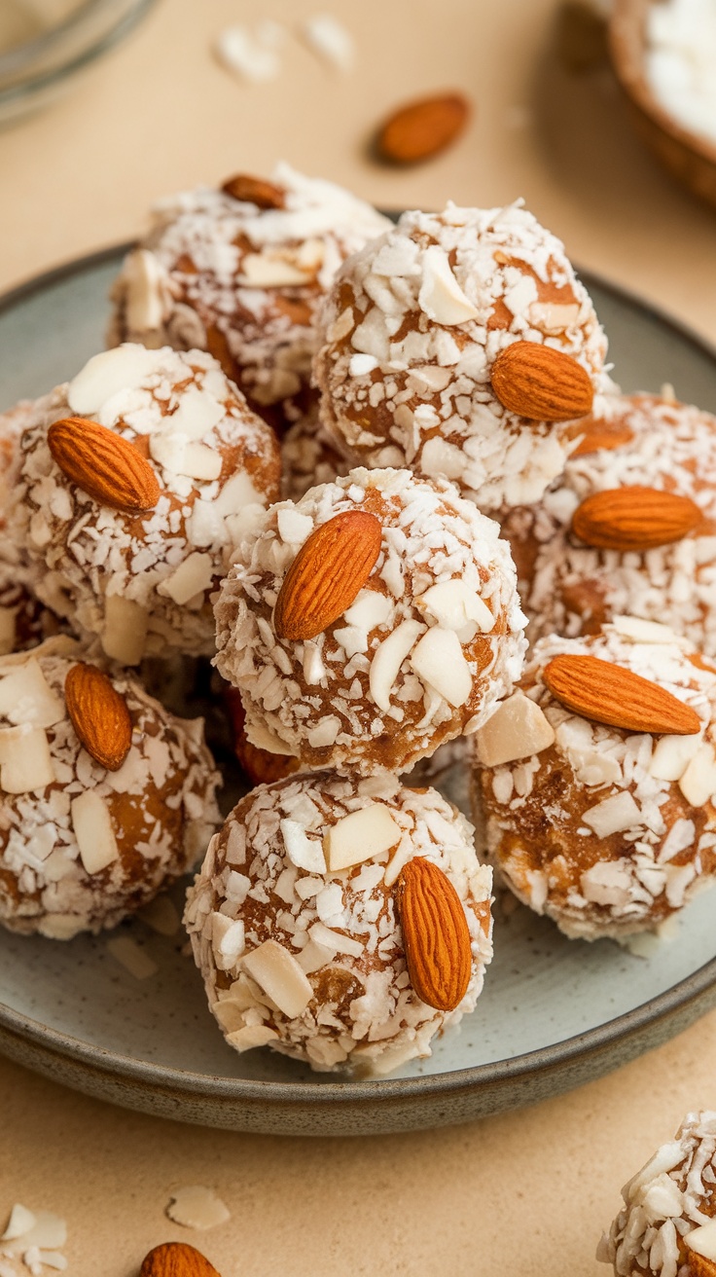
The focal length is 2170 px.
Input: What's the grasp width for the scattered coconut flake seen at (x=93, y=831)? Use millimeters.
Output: approx. 6 mm
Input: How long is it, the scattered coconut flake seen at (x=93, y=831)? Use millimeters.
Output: approx. 12 mm
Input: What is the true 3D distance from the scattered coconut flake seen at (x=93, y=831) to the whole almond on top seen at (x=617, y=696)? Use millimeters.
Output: approx. 76 mm
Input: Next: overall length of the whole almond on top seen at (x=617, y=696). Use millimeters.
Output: approx. 23 mm
